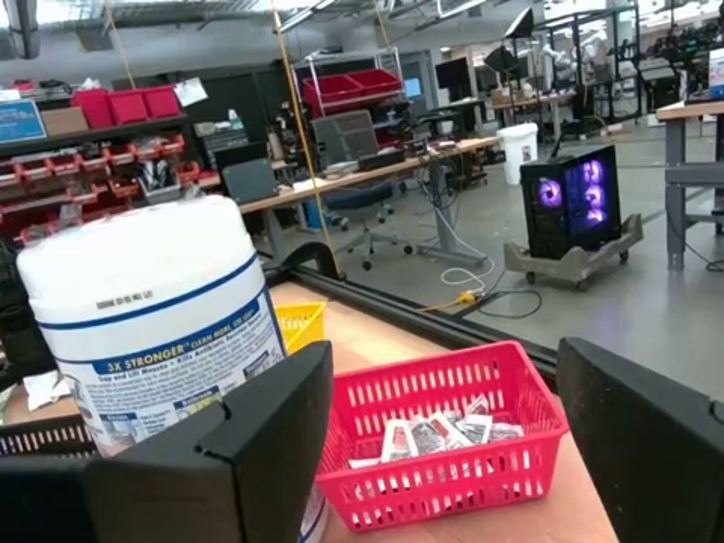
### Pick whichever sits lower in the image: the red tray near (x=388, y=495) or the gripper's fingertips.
the red tray near (x=388, y=495)

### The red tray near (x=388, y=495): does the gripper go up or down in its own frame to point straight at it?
down

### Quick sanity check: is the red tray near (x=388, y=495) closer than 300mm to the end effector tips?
yep

